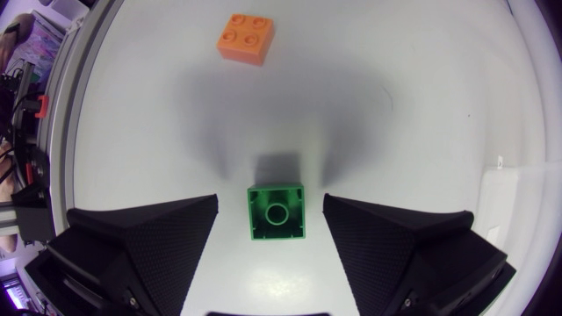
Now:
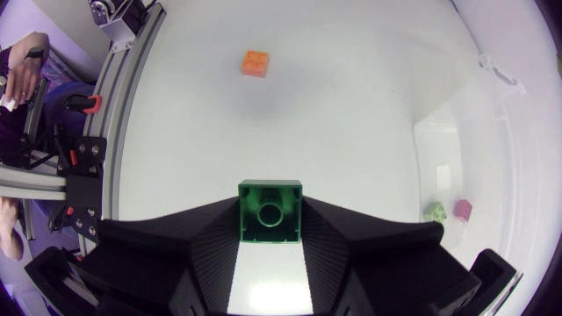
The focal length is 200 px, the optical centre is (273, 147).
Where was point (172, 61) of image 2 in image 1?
[128, 39]
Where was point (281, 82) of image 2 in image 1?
[293, 78]
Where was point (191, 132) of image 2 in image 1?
[137, 161]
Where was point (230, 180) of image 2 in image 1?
hidden
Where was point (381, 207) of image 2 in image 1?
hidden
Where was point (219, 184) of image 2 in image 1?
hidden
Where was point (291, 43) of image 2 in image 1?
[317, 6]
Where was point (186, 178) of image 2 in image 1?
hidden
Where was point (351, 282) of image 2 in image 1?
on the gripper
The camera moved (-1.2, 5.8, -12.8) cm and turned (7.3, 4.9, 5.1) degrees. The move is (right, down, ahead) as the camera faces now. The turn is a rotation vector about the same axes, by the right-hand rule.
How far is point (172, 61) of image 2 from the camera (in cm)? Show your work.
In image 1: (128, 39)
Lens distortion: too large to triangulate
Depth by eye ~ 27.5 cm
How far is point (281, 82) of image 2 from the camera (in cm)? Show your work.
In image 1: (293, 78)
Lens distortion: small
Without the rotation = (293, 78) rotated by (-7.3, -4.9, -5.1) degrees = (271, 105)
Parallax in y = 105 - 82 = 23 px
Pixels from centre = 105 - 147 = -42 px
Depth = (focal length * move down - pixels from centre * move ahead) / parallax = (200 * 5.8 - (-42) * (-12.8)) / 23 = (1160 - 537.6) / 23 = 622.4 / 23 = 27.1 cm
